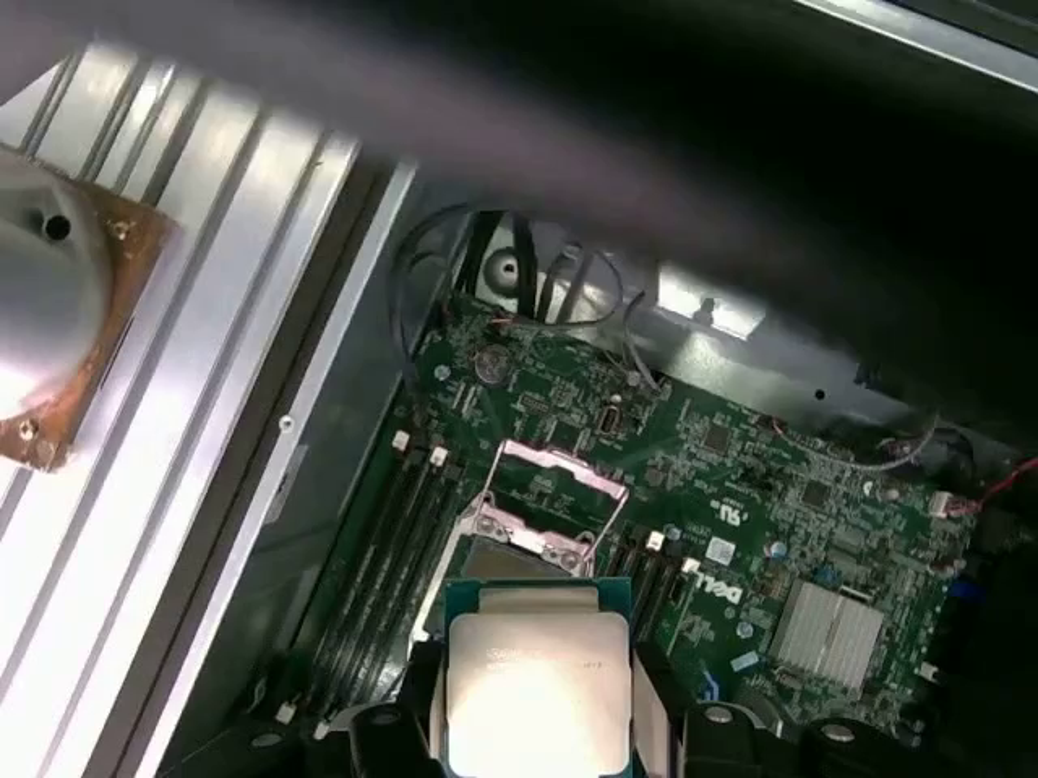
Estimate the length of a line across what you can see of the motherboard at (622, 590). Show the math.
Physical size ≈ 30.4 cm
Opposite edges: (356, 490), (910, 699)
Size in pixels = sqrt((910 - 356)^2 + (699 - 490)^2) = 592 px
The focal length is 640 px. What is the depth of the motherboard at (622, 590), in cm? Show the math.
Distance from the camera = focal length * physical size / size in pixels = 640 * 30.4 / 592 = 32.9 cm
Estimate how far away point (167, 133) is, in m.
0.374
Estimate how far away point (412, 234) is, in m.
0.242
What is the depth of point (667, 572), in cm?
32.2
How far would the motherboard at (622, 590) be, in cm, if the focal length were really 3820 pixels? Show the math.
Distance from the camera = focal length * physical size / size in pixels = 3820 * 30.4 / 592 = 196.2 cm
